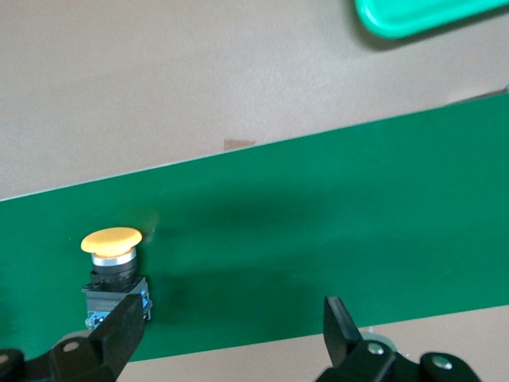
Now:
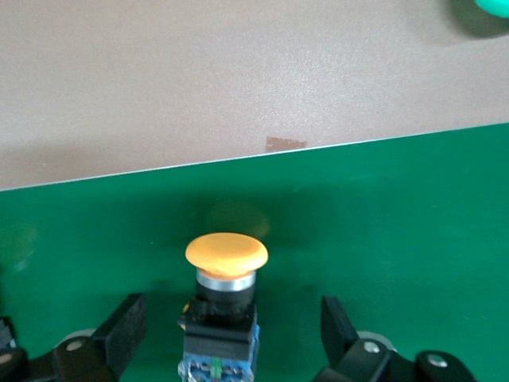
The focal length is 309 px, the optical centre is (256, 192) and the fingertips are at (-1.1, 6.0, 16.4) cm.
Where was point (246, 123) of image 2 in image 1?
[207, 130]
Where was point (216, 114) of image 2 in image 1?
[183, 125]
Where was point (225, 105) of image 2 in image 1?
[189, 117]
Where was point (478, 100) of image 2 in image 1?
[385, 99]
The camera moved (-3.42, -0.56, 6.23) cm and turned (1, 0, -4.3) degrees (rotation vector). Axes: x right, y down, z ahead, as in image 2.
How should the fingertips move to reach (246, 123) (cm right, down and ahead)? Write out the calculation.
Match in image 1: (207, 130)
Lens distortion: small
Without the rotation = (207, 130) rotated by (-1, 0, 4.3) degrees = (212, 132)
Shift in x = 212 - 246 = -34 px
Pixels from centre = 212 - 256 = -44 px
Depth = (focal length * move right - pixels from centre * move ahead) / shift = (309 * (-3.42) - (-44) * 6.23) / (-34) = (-1056.78 - (-274.12)) / (-34) = -782.66 / (-34) = 23.0 cm
Right of the camera = (x - centre x) * depth / focal length = (246 - 256) * 23.0 / 309 = -0.7 cm
Down from the camera = (y - centre y) * depth / focal length = (123 - 192) * 23.0 / 309 = -5.1 cm
From the fingertips = (right, down, depth) - fingertips = (-0.7, -5.1, 23.0) - (-1.1, 6.0, 16.4) = (0.4, -11.1, 6.6) cm
Would closing now pinch that exact spot? no
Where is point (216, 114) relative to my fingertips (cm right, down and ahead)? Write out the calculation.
Match in image 1: (183, 125)
Lens distortion: small
Without the rotation = (183, 125) rotated by (-1, 0, 4.3) degrees = (188, 125)
Shift in x = 188 - 216 = -28 px
Pixels from centre = 188 - 256 = -68 px
Depth = (focal length * move right - pixels from centre * move ahead) / shift = (309 * (-3.42) - (-68) * 6.23) / (-28) = (-1056.78 - (-423.64)) / (-28) = -633.14 / (-28) = 22.6 cm
Right of the camera = (x - centre x) * depth / focal length = (216 - 256) * 22.6 / 309 = -2.9 cm
Down from the camera = (y - centre y) * depth / focal length = (114 - 192) * 22.6 / 309 = -5.7 cm
From the fingertips = (right, down, depth) - fingertips = (-2.9, -5.7, 22.6) - (-1.1, 6.0, 16.4) = (-1.8, -11.7, 6.2) cm
Would closing now pinch that exact spot? no
